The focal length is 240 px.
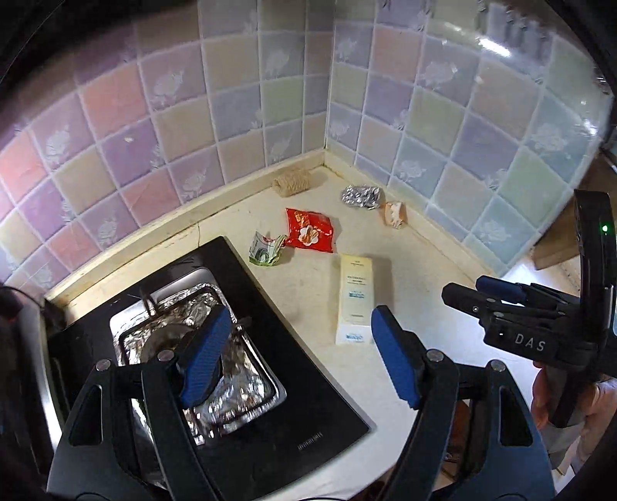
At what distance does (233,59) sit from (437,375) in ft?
1.43

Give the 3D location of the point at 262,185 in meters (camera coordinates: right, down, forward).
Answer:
(-0.085, -0.126, 0.496)

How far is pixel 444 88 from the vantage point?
26.3 centimetres

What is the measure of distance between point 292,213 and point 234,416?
0.34 metres

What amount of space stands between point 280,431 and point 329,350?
0.448 feet

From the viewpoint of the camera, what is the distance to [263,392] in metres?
0.27

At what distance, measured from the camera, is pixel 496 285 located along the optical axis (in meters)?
0.18

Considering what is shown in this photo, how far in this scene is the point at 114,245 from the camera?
13.91 inches

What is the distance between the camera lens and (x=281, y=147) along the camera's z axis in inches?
18.96

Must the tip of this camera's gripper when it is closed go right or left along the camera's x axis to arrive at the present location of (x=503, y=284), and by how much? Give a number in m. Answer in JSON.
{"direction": "right", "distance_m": 0.202}

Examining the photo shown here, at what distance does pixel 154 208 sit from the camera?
37.6 centimetres

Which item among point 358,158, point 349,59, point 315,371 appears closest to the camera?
point 315,371

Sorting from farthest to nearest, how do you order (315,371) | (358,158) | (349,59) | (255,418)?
1. (358,158)
2. (349,59)
3. (315,371)
4. (255,418)

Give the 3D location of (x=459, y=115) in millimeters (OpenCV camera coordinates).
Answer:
(242, -199, 270)

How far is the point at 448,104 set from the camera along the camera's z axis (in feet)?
0.90

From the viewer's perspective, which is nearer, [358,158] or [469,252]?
[469,252]

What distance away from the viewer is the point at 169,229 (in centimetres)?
41.0

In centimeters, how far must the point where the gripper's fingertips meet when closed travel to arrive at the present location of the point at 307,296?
23.8

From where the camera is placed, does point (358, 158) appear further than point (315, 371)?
Yes

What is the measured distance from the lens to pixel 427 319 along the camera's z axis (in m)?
0.34

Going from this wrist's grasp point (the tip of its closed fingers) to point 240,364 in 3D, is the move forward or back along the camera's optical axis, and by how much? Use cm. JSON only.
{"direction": "forward", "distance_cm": 15.2}

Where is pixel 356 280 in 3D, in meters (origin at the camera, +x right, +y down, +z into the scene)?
(0.079, 0.053, 0.339)

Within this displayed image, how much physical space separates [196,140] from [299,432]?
0.47 m

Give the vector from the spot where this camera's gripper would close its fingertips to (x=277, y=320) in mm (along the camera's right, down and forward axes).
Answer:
(-37, 75, 202)

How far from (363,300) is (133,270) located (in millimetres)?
413

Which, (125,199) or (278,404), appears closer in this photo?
(278,404)

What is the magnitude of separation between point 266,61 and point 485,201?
0.44m
